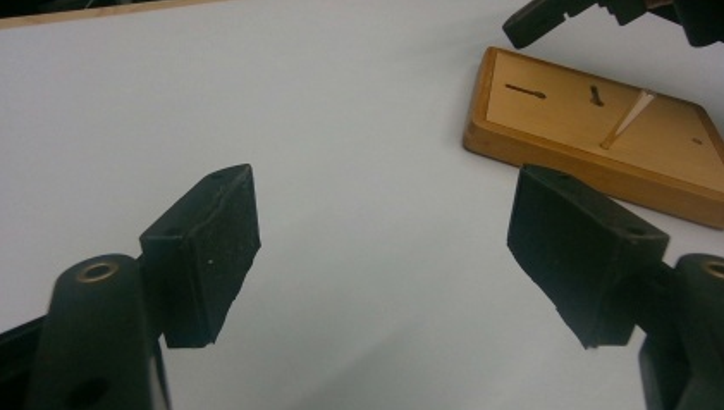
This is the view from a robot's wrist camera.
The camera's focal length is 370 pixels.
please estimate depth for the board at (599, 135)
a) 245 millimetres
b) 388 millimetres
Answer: a
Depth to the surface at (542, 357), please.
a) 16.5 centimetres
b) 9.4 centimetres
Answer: a
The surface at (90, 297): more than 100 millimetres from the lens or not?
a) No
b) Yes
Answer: a
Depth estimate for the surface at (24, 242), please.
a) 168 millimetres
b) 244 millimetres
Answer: a
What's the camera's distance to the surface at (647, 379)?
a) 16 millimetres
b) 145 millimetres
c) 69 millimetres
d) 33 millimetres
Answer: c
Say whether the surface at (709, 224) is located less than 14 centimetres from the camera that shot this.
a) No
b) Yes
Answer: a
